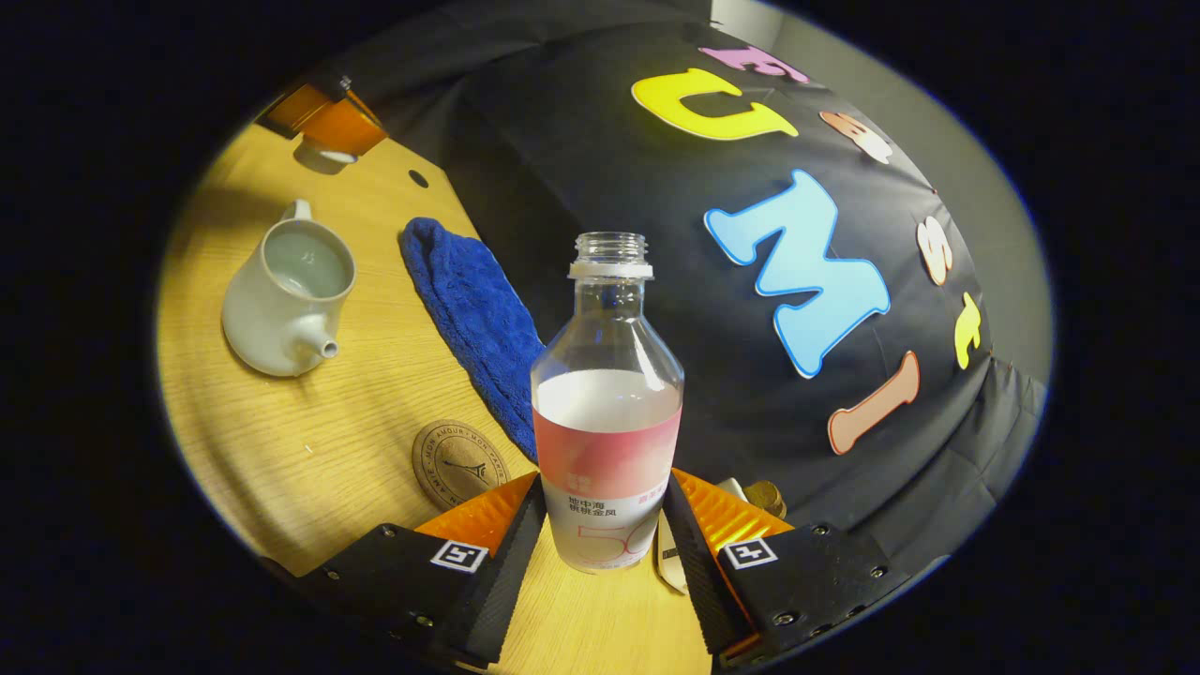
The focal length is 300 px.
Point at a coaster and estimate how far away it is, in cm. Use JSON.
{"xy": [460, 470], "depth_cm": 17.5}
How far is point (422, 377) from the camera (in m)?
0.214
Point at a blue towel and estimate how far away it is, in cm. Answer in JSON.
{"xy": [464, 289], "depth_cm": 30.7}
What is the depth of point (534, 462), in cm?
25.8
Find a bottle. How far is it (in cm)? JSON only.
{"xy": [606, 373], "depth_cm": 9.4}
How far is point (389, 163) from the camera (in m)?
0.367
